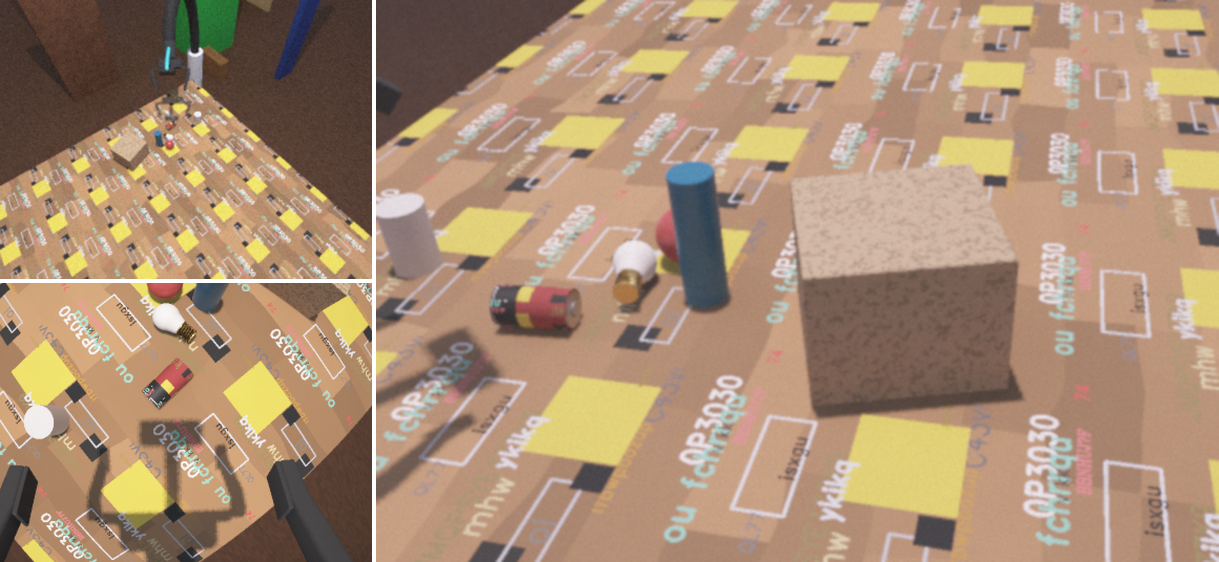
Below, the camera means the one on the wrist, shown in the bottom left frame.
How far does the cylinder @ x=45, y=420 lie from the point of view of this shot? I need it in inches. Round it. Approximately 9 inches
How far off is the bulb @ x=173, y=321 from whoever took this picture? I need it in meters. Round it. Approximately 0.27 meters
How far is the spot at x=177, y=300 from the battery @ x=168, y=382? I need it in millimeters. Approximately 101 millimeters
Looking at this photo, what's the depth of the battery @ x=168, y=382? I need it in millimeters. Approximately 271 millimeters
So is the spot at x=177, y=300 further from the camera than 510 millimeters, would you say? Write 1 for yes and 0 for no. 0
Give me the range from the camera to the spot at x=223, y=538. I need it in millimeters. Approximately 313 millimeters
